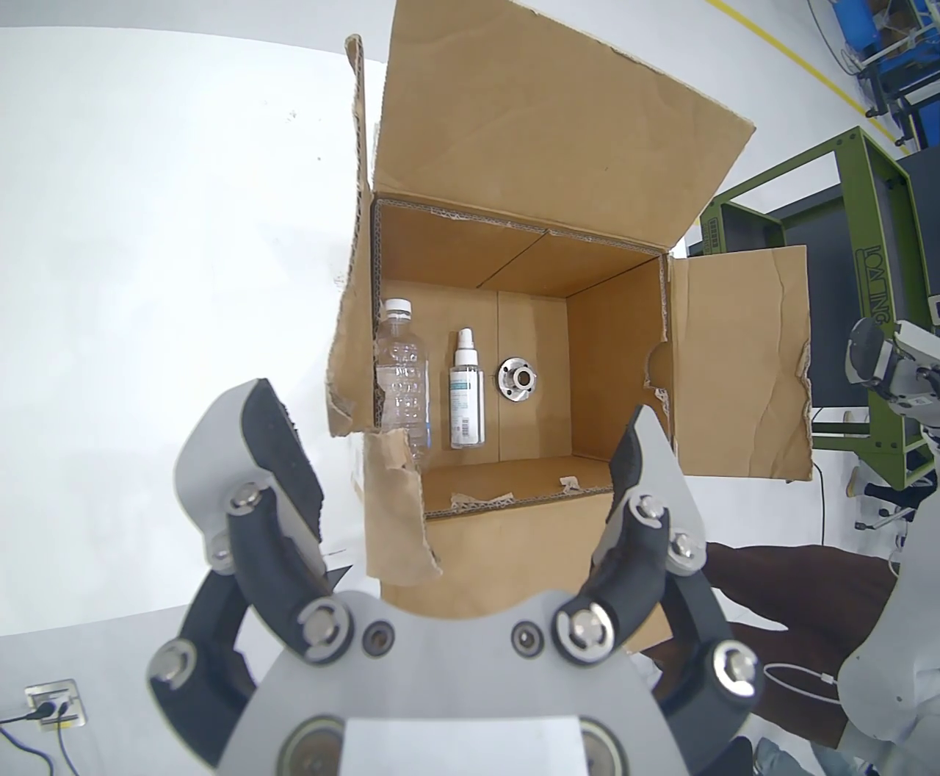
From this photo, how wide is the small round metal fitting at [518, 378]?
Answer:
53 millimetres
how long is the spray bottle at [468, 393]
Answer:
141 millimetres
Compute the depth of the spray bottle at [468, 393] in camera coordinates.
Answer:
402 millimetres
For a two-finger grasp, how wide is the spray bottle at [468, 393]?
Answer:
41 millimetres
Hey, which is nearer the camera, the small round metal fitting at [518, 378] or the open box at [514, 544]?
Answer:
the open box
